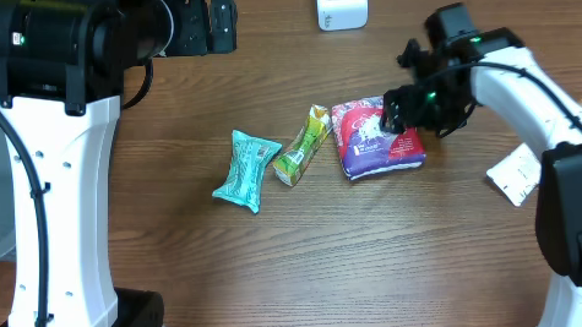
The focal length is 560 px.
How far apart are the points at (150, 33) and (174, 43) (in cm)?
6.7
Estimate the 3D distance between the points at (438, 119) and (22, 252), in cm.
58.0
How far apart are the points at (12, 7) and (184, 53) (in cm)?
18.7
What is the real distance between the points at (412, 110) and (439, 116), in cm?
3.9
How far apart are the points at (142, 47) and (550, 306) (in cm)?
50.0
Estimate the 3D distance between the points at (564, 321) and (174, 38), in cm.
48.8
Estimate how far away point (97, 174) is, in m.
0.390
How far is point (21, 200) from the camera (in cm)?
37.2
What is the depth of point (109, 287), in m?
0.426
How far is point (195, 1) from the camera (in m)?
0.507
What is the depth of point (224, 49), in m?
0.536
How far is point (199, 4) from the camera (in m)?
0.507
